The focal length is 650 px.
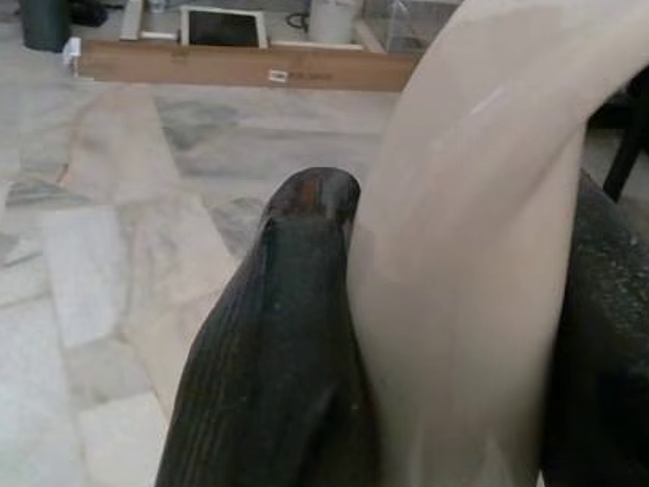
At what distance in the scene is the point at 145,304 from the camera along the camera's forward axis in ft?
3.527

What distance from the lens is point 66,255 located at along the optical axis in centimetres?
114.5

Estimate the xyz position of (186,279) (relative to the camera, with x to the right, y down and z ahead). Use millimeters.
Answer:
(-238, 60, 1134)

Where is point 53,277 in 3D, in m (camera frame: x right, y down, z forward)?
(-0.453, 0.055, 1.099)

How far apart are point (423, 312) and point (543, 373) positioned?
0.047ft

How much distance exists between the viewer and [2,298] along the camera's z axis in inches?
41.27

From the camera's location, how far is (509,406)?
62 millimetres

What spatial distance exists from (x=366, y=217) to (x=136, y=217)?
4.090ft

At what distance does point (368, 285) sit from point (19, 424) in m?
0.948

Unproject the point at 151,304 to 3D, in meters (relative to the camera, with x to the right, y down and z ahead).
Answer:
(-0.282, 0.098, 1.077)

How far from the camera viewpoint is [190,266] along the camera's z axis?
116.1 cm

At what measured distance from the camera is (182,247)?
1202 millimetres

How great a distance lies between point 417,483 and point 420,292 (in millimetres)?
23

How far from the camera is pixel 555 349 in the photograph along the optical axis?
0.064 meters

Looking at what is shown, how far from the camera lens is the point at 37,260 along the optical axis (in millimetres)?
1125

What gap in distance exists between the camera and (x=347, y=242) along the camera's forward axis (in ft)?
0.225

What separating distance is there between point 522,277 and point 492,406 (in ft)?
0.046
